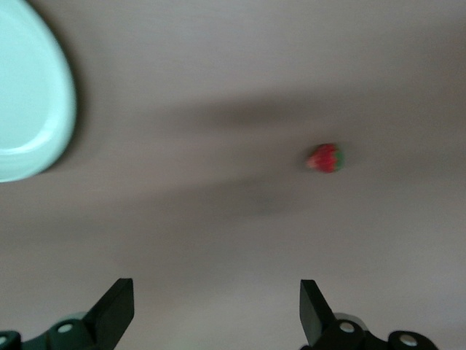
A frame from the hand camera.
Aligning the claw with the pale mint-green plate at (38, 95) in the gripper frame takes 18.4 cm to the left and 13.4 cm up.
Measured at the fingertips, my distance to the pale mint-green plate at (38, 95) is 25.9 cm.
